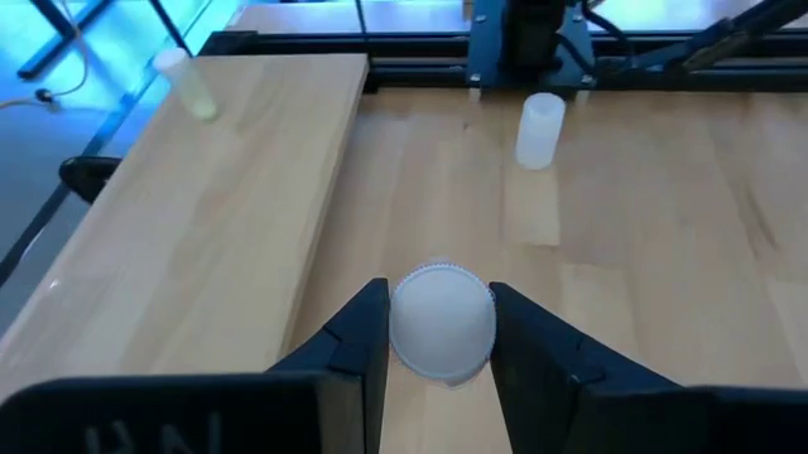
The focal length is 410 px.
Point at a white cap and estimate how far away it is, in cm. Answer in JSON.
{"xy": [442, 302], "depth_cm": 9.6}
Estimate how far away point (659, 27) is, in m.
0.447
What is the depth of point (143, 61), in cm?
208.3
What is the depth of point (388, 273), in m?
0.325
